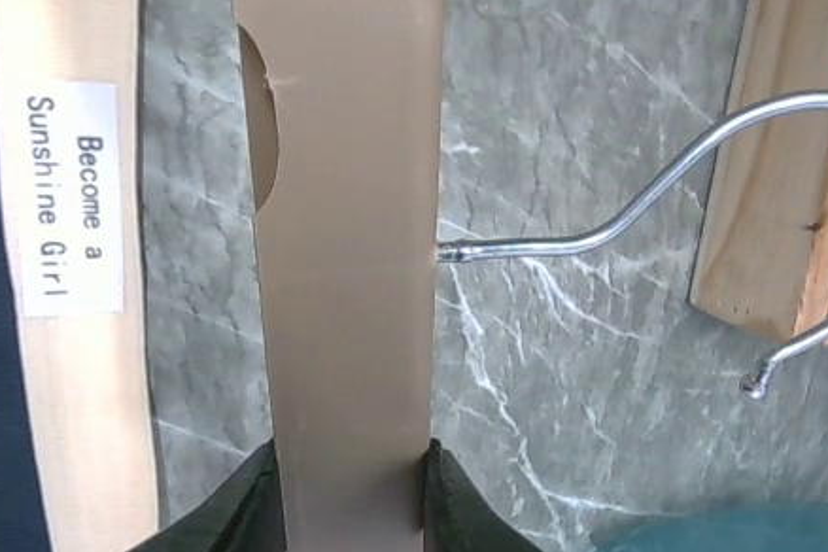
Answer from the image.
Question: I'm about to grab the label. How wide is it in centimetres? Round it. Answer in JSON.
Answer: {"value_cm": 3}

Question: Could you tell me how long the label is in the real world in centimetres? Round it. Answer in JSON.
Answer: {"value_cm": 6}

